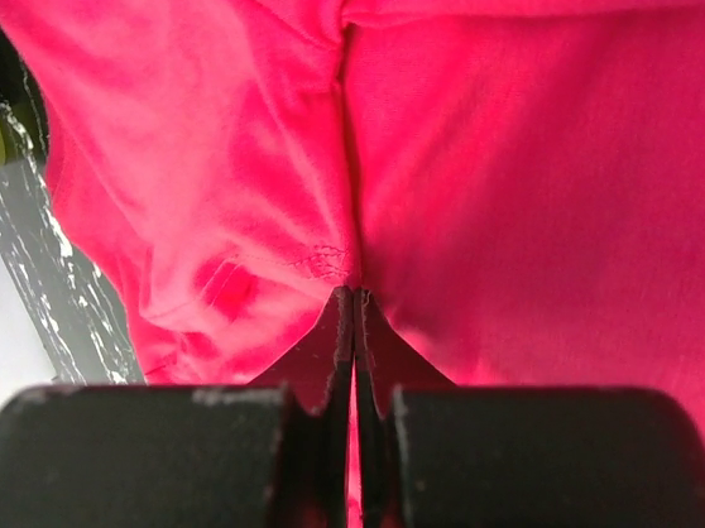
the cloth at pixel (518, 178) distance from fingertips: 6.5 cm
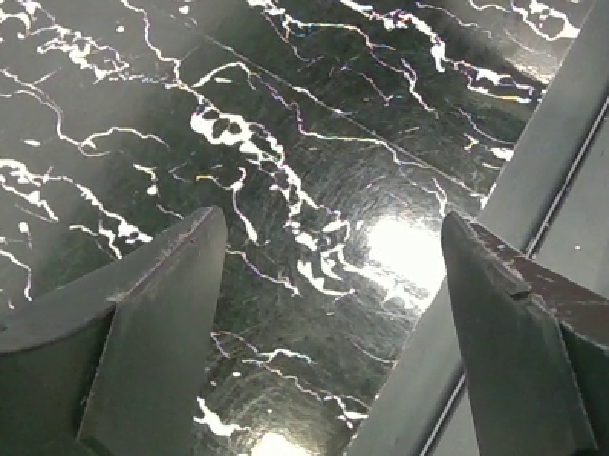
the dark metal rail at pixel (583, 81) distance from fingertips: 32.4 cm
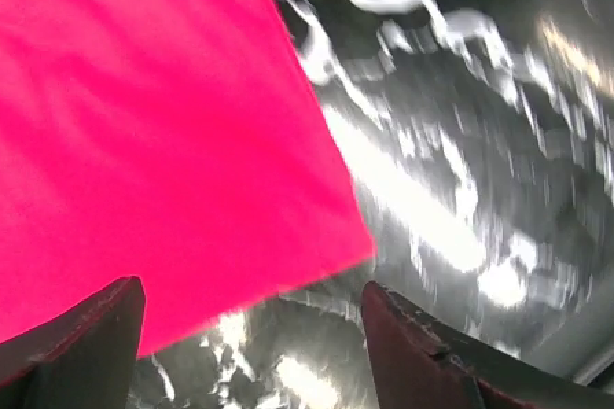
the folded hot pink t-shirt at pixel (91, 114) distance from fingertips: 14.2 cm
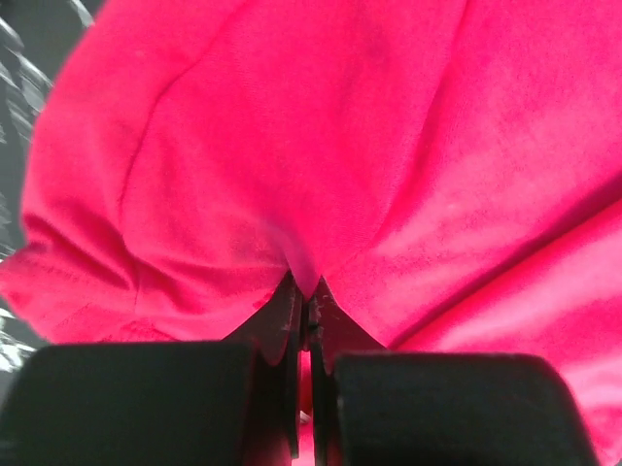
the pink cloth at pixel (340, 146) distance from fingertips: 5.7 cm
